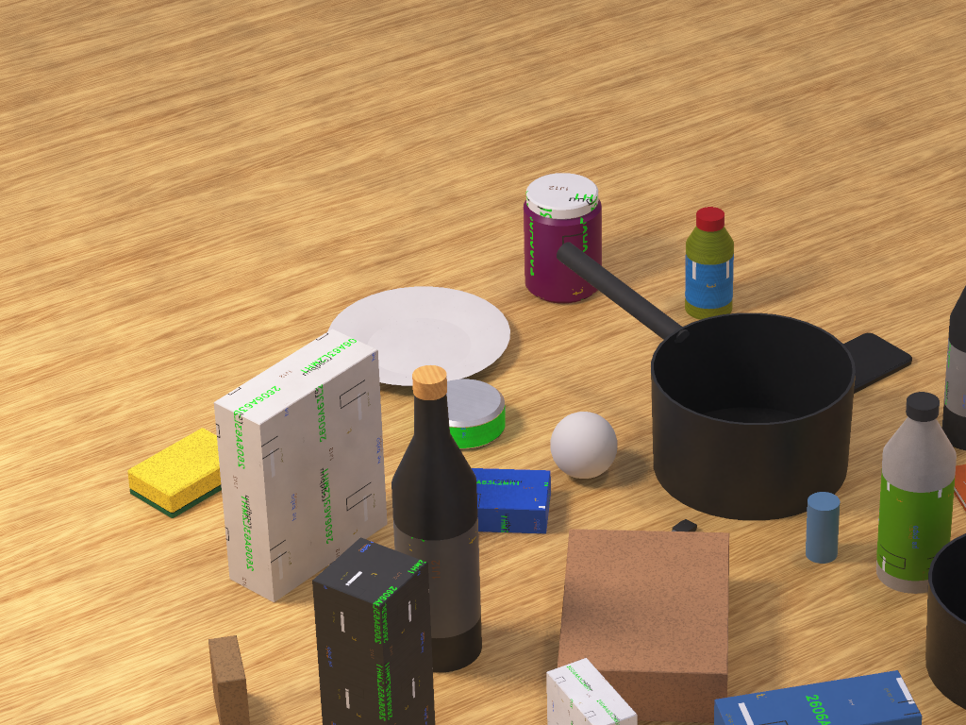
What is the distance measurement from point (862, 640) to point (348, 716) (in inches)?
19.91

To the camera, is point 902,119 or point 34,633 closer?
point 34,633

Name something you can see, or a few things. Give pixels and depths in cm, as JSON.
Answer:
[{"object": "cylinder", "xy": [822, 527], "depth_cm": 285.1}, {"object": "bottle", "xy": [708, 266], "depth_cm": 320.1}]

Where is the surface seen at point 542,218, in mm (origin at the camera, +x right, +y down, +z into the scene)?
(64, -154, 3221)

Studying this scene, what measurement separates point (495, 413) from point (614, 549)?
289 mm

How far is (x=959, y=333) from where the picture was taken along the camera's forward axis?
2958 millimetres

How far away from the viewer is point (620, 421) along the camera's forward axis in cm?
308.3

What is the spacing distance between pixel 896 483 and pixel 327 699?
0.57 metres

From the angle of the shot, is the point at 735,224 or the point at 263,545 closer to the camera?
the point at 263,545

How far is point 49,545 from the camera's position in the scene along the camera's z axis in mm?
2930

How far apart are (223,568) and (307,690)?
0.675 feet

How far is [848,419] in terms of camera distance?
115.79 inches

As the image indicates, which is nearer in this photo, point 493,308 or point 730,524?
point 730,524

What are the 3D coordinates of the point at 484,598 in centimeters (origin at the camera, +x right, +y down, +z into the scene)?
(0.1, 22.2, 284.3)

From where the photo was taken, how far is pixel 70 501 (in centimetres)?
299.0

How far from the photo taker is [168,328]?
10.669ft

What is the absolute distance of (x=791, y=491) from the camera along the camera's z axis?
292.1 centimetres

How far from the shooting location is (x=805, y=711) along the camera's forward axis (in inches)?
100.23
